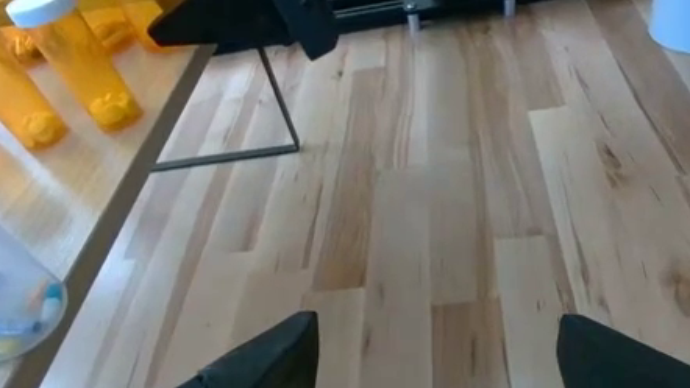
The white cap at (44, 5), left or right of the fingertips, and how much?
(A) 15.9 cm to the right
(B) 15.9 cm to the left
(B) 15.9 cm to the left
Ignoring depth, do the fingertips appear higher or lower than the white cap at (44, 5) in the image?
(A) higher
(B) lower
(B) lower
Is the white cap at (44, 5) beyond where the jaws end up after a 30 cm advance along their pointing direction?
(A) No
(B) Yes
(A) No
